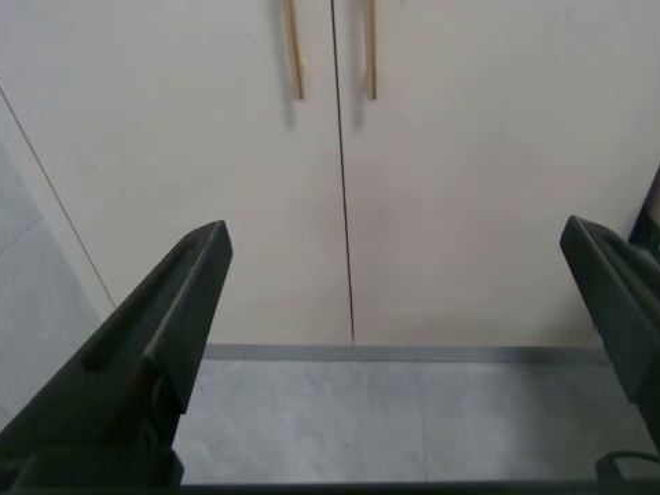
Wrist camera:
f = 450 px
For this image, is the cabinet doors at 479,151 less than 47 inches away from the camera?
yes
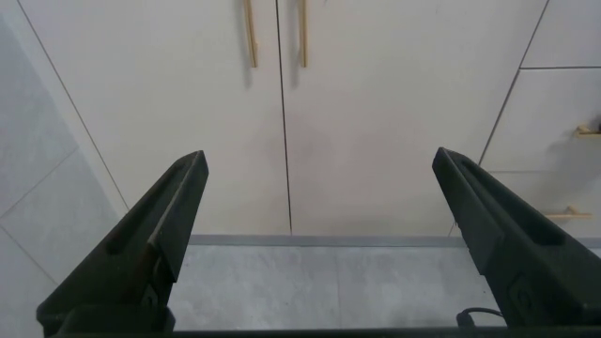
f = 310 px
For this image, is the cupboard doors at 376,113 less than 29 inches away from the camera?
yes
